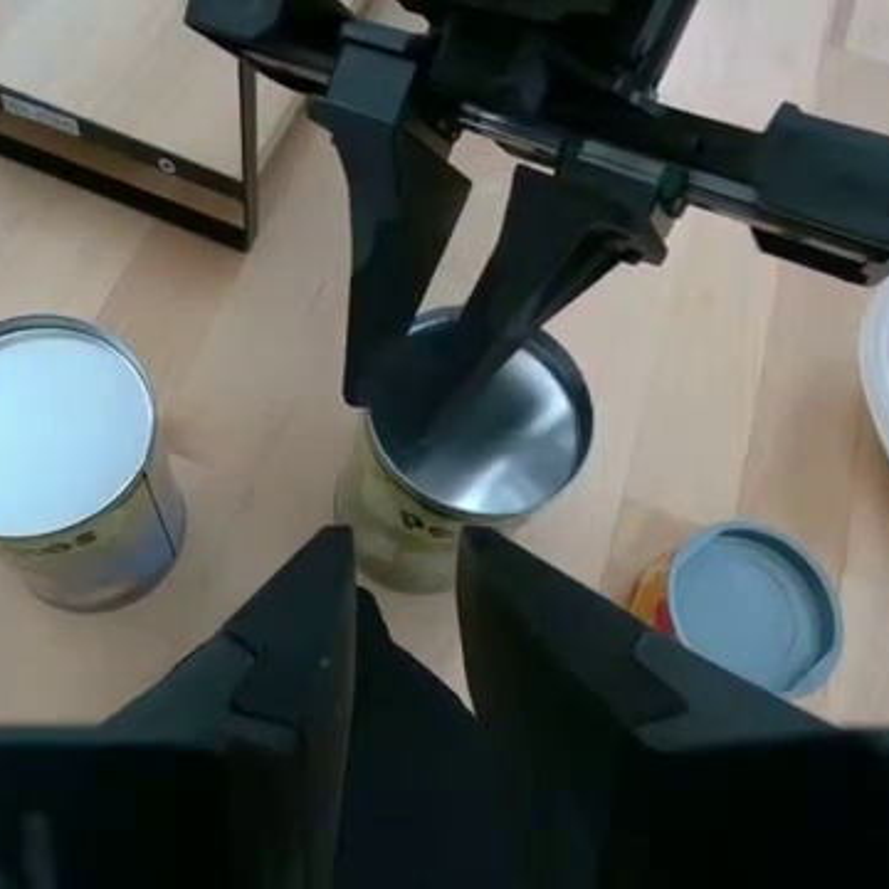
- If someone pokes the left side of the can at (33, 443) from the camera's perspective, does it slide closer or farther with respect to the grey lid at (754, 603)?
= closer
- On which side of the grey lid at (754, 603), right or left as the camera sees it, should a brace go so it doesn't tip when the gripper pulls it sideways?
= left
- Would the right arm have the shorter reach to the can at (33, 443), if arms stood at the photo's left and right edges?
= no
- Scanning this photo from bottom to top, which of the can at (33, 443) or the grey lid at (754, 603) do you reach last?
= the can
